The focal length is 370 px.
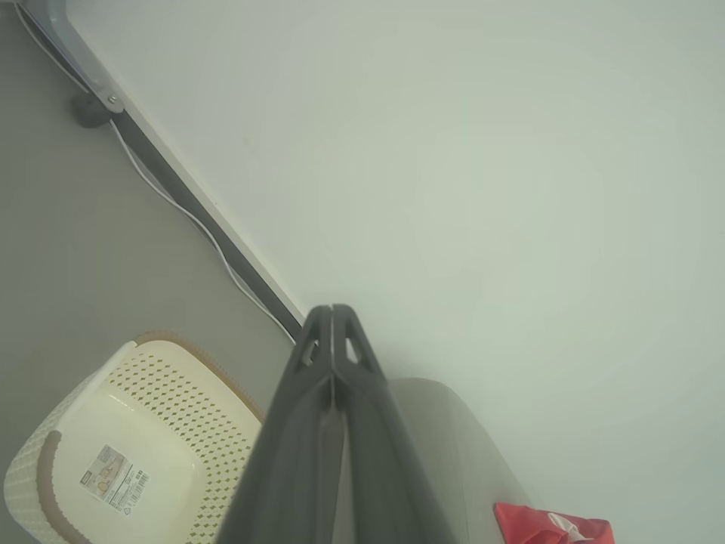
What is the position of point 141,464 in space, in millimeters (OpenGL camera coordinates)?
(-305, -266, -473)

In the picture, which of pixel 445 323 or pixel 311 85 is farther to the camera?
pixel 445 323

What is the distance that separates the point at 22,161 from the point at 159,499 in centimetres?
53.5

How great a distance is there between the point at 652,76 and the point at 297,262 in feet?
2.312

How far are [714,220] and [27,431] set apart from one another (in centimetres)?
110.7

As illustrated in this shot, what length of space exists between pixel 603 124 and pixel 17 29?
101.2cm

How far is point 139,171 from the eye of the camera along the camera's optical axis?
2.337 feet

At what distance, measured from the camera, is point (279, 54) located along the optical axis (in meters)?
0.617

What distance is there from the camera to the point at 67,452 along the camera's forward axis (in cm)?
40.3

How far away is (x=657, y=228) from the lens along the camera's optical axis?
70.5 cm

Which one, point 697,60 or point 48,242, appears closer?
point 48,242

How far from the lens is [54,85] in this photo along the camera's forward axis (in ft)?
2.011

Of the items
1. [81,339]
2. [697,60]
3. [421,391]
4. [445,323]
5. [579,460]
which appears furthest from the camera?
[579,460]

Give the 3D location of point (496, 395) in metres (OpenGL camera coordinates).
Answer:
(0.359, -0.330, -0.989)

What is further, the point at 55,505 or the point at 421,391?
the point at 421,391

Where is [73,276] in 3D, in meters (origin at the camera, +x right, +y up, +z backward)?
(-0.425, -0.006, -0.510)

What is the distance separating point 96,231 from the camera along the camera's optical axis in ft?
1.884

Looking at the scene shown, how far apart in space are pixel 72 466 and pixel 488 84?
2.615ft

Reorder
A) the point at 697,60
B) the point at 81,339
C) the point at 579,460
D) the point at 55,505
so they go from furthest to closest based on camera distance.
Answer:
the point at 579,460
the point at 697,60
the point at 81,339
the point at 55,505

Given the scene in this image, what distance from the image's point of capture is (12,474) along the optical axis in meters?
0.303

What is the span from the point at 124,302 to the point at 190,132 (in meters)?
0.352

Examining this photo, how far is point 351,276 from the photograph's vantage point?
842mm

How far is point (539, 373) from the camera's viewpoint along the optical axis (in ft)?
3.037
